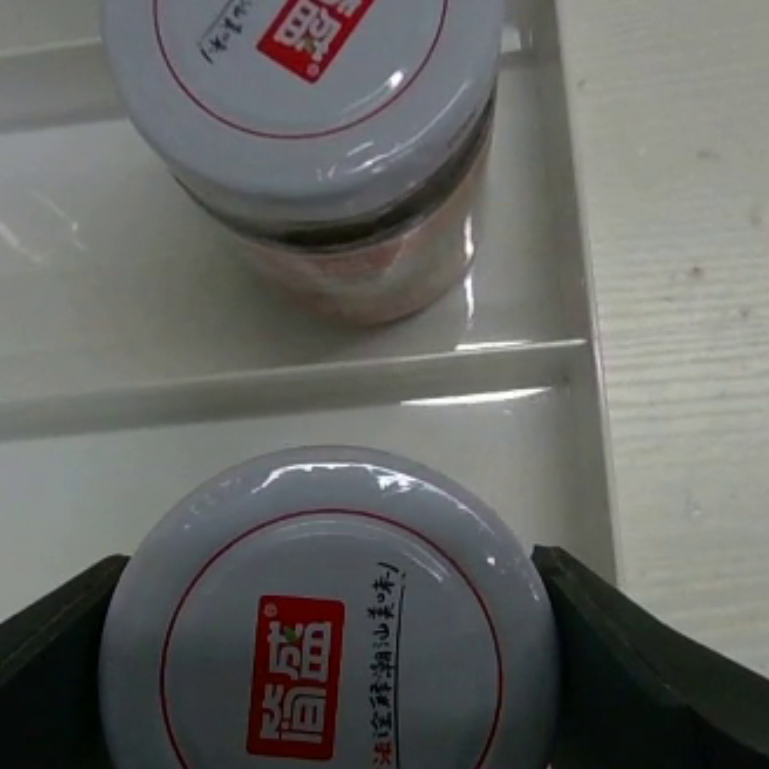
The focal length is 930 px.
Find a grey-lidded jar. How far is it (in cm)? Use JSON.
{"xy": [303, 33], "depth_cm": 13.5}
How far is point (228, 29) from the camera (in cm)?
13.6
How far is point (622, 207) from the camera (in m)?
0.23
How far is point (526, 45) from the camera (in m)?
0.22
